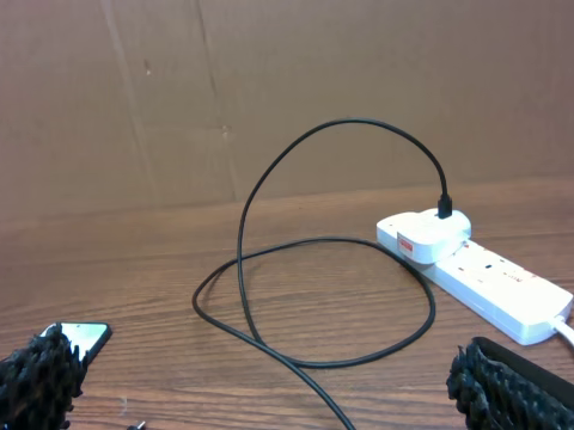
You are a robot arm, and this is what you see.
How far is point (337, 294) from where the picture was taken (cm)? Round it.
about 40 centimeters
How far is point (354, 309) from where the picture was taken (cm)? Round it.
about 37 centimeters
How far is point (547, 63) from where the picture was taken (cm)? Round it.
about 52 centimeters
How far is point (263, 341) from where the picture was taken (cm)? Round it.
about 35 centimeters
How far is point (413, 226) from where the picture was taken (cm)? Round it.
about 39 centimeters
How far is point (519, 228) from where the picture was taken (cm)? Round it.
about 46 centimeters
